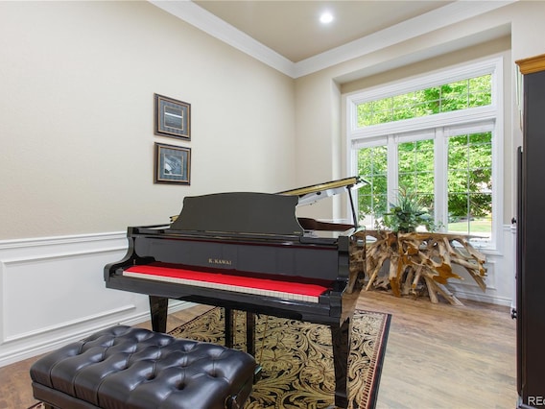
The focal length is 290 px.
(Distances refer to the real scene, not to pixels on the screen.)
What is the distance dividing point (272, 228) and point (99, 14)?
2.44m

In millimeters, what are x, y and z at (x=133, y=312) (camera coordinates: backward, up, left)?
(-2767, -1019, 1305)

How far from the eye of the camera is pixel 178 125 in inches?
120

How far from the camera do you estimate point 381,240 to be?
11.8ft

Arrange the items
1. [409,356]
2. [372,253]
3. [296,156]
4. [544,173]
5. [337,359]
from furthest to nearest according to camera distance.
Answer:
[296,156] → [372,253] → [409,356] → [337,359] → [544,173]

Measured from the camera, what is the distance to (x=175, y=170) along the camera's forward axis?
3.03 m

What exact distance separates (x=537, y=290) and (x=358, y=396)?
3.50ft

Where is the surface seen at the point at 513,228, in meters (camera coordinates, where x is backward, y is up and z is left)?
(-2.79, -0.24, -2.42)

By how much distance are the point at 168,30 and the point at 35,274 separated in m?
2.52

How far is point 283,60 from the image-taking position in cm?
427

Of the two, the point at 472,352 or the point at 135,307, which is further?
the point at 135,307

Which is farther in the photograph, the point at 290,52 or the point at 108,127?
the point at 290,52

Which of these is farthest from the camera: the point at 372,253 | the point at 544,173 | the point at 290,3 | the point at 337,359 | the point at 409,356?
the point at 372,253

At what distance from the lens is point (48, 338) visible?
2256 millimetres

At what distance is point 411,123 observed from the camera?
3.75 m

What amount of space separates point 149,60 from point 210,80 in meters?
0.73

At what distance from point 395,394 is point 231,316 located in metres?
1.13

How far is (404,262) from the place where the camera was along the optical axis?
3.32 metres

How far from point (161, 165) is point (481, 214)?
3659 millimetres

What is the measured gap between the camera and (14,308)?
2.11 metres

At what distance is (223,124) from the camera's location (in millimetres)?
3507

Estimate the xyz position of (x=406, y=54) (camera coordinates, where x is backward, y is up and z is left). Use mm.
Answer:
(-3498, 1860, -1661)

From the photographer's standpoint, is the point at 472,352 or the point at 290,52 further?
the point at 290,52
